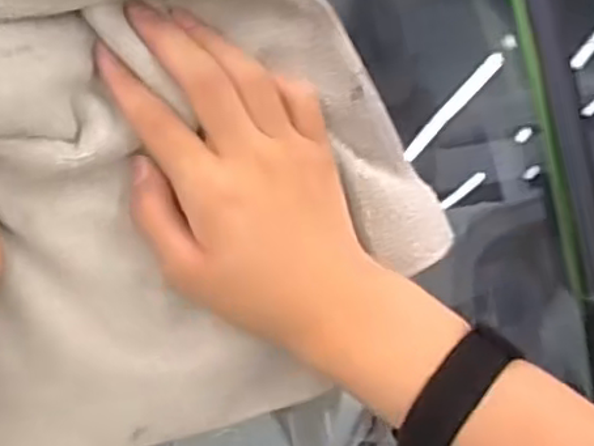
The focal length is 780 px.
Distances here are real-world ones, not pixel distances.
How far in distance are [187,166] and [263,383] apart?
127mm

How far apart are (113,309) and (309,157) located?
0.12m

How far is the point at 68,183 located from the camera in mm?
369

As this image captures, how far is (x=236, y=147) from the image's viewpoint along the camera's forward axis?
1.154ft

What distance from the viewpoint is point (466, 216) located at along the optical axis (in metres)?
0.87

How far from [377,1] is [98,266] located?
60.37 inches

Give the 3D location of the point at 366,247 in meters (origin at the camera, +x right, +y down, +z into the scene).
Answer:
(0.034, 0.012, 0.403)

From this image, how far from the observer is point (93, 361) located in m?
0.39

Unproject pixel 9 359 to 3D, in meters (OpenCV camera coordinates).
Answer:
(-0.145, 0.069, 0.384)

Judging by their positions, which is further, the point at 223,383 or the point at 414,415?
the point at 223,383

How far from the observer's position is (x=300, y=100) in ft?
1.23

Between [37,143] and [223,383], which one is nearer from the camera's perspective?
[37,143]

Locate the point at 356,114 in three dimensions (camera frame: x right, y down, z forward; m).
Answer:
(0.029, -0.055, 0.397)

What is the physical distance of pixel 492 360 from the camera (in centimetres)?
35.8

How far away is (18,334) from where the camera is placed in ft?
1.25

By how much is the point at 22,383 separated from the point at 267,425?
1.363 ft

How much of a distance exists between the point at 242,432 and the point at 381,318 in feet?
1.43

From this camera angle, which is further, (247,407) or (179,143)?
(247,407)

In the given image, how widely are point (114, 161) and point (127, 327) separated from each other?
0.08 metres

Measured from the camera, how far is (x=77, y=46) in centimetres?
34.9

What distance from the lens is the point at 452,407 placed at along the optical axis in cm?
35.7
